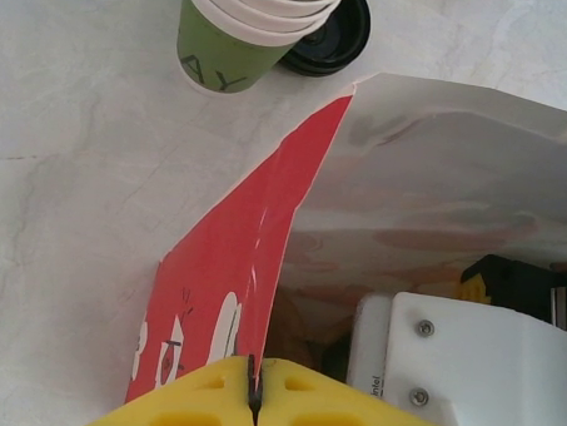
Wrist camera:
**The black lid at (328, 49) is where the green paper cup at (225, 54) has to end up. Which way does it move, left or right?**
right

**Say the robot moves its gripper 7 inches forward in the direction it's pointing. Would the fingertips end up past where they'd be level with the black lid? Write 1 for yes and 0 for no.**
0

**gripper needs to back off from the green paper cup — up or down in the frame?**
down

